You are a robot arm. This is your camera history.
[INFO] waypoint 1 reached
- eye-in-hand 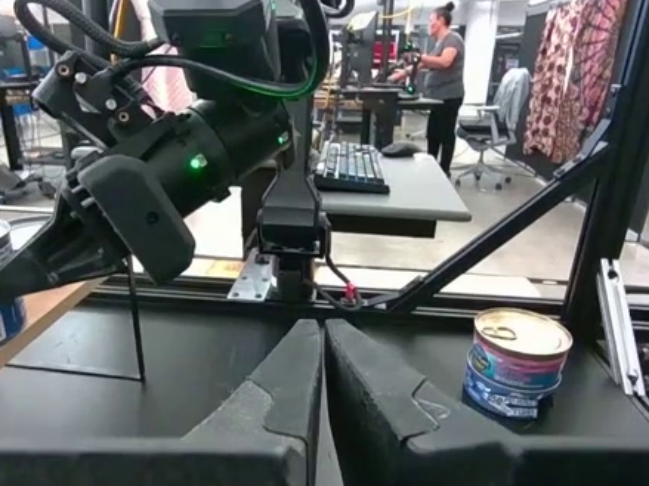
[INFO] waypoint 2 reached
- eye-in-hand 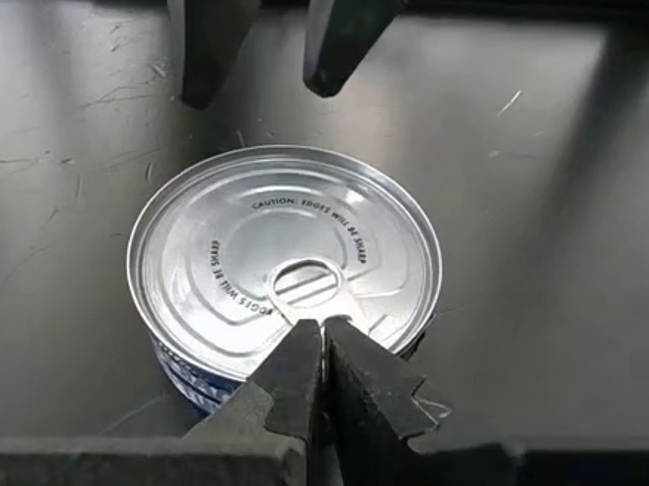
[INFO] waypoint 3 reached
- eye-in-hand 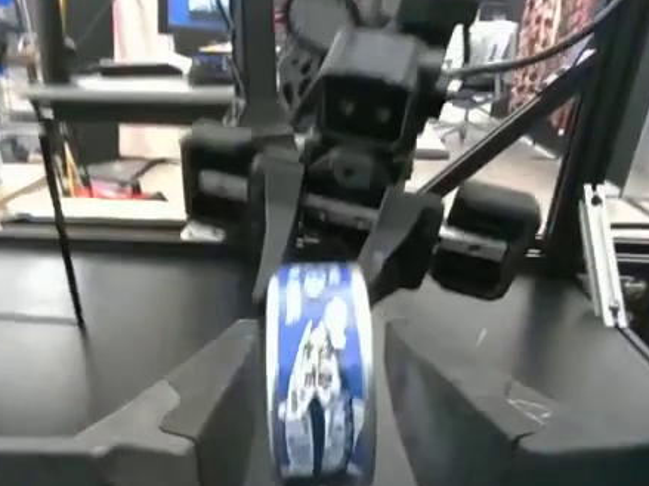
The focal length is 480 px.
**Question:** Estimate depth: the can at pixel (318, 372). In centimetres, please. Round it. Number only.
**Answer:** 11

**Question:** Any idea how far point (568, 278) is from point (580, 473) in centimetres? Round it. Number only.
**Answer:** 57

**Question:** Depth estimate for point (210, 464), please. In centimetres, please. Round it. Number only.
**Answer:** 6

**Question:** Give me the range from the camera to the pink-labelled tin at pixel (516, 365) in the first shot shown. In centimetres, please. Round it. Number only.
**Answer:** 44

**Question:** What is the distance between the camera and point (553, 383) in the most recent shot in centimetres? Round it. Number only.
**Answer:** 39

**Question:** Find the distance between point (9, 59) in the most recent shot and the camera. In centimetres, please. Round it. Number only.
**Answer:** 392

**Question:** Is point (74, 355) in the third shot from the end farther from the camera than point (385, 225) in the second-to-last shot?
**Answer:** yep

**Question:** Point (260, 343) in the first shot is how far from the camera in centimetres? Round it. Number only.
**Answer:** 56

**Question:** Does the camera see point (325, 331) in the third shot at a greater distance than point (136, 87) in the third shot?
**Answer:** nope

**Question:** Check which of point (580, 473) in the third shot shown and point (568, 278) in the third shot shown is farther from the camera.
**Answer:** point (568, 278) in the third shot shown

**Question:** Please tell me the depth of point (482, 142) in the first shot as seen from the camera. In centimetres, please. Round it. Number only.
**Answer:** 439

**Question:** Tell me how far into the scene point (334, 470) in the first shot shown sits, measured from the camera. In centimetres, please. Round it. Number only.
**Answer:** 39

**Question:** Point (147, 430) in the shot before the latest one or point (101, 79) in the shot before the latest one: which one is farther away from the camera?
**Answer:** point (101, 79) in the shot before the latest one

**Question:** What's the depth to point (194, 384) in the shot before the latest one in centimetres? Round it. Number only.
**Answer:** 11

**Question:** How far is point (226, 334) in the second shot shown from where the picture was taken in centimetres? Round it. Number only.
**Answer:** 11

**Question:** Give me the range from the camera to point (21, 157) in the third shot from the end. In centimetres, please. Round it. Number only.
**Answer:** 372

